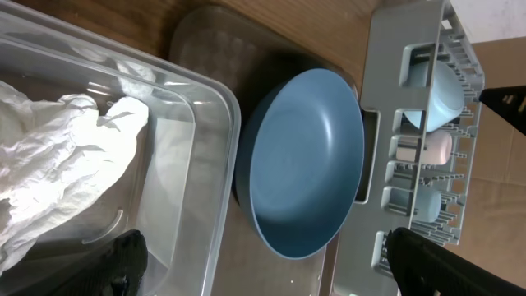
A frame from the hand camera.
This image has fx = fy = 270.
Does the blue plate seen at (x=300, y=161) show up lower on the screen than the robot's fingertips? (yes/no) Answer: no
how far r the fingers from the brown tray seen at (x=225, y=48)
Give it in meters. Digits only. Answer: 0.197
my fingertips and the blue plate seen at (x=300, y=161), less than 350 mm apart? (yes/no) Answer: yes
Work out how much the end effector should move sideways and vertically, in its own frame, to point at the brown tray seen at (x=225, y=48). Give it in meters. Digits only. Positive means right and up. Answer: [-0.035, 0.047]
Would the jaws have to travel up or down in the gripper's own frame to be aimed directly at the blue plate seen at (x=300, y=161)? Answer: down
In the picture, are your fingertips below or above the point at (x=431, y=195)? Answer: below
